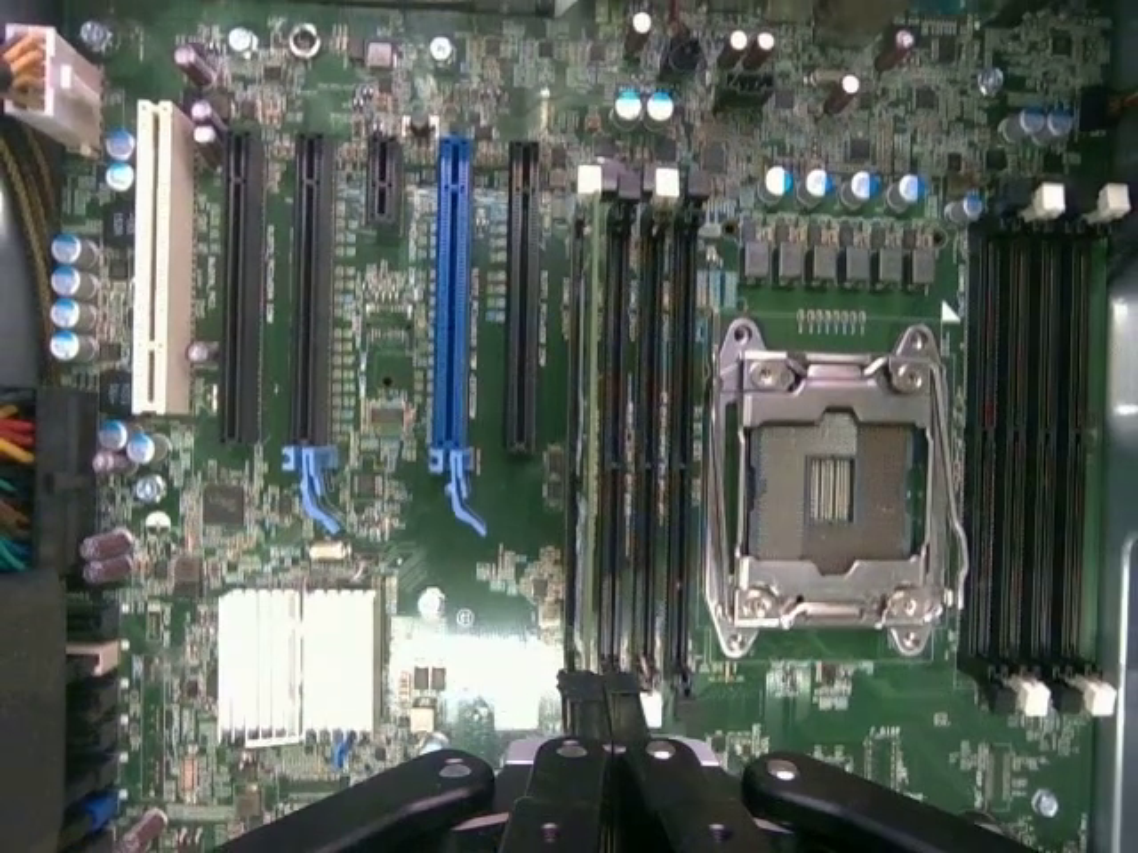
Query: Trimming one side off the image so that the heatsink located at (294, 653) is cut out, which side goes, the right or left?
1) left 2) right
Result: 1
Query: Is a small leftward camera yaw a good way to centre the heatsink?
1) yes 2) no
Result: 1
